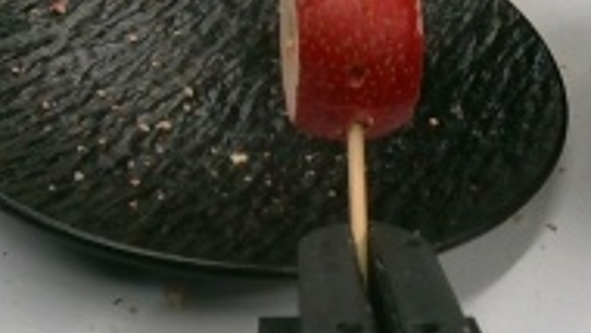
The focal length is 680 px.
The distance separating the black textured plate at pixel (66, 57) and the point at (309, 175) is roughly 9 centimeters.
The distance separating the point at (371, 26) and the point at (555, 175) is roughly 15 centimeters.
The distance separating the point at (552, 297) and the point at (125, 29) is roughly 16 centimeters.
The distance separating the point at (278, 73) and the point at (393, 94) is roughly 14 centimeters.
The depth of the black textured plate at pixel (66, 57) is 22 centimeters.
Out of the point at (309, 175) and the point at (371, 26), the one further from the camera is the point at (309, 175).
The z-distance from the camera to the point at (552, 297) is 19 centimeters.
